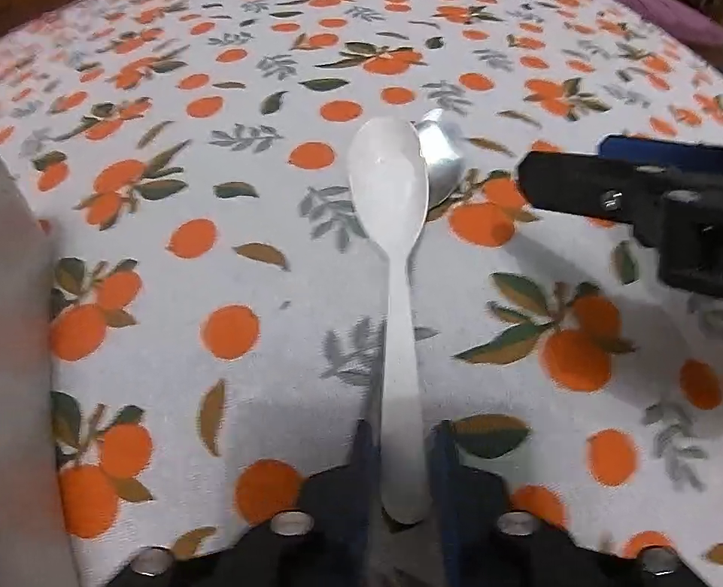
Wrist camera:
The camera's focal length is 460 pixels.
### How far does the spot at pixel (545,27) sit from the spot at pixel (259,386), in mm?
364 mm

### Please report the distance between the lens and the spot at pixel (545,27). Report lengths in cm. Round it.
32 cm

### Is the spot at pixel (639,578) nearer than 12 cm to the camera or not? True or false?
True

